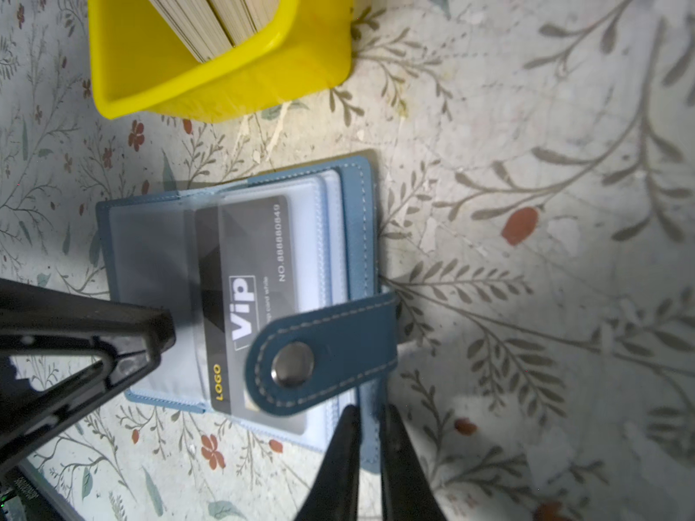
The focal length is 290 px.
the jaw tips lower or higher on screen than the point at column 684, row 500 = higher
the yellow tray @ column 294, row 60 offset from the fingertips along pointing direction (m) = 0.03
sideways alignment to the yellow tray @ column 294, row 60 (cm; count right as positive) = -2
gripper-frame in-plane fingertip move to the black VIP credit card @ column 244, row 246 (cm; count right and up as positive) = -5, 4
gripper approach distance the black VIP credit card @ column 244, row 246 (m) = 0.04
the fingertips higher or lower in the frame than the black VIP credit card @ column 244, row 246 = lower
